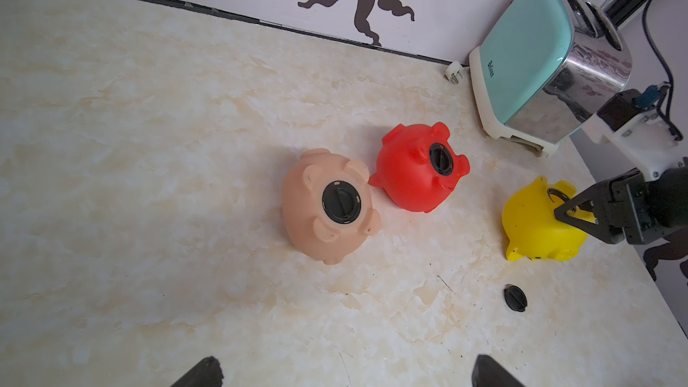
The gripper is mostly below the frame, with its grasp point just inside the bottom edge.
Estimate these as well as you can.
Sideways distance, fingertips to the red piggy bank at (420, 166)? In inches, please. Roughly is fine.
4 to the right
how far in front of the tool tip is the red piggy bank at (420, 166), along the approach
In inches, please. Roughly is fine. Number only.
10
